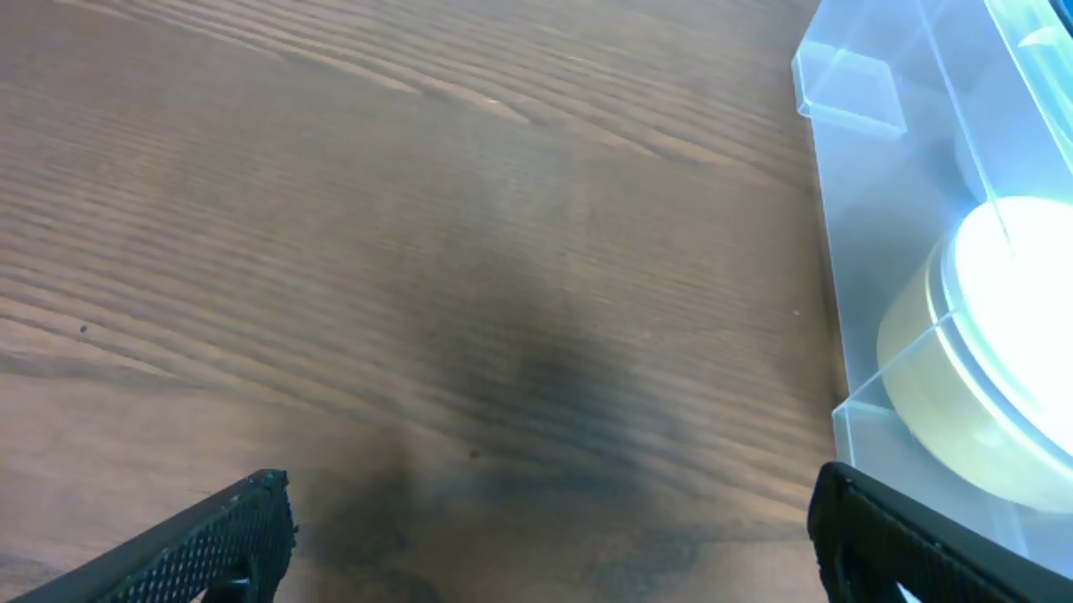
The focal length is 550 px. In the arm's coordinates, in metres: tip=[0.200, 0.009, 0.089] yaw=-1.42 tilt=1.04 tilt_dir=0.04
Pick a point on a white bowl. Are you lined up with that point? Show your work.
White bowl: pixel (1006, 337)
Spot straight below the gripper: (479, 566)
Offset right in the image: about 0.156 m
Offset up in the image: about 0.061 m
Image right, in the arm's axes = (cos(yaw), sin(yaw)) = (cos(-1.42), sin(-1.42)) = (0.150, -0.989)
Image up, in the arm's axes = (-sin(yaw), cos(yaw)) = (0.989, 0.150)
Move = offset right * image right + offset up * image up = 0.156 * (0.150, -0.989) + 0.061 * (0.989, 0.150) = (0.084, -0.145) m
Goal = tip + move = (0.200, 0.009) + (0.084, -0.145) = (0.284, -0.136) m
Distance to move = sqrt(0.084^2 + (-0.145)^2) = 0.168 m
Lined up (within 0.02 m)? 0.168 >= 0.02, so no
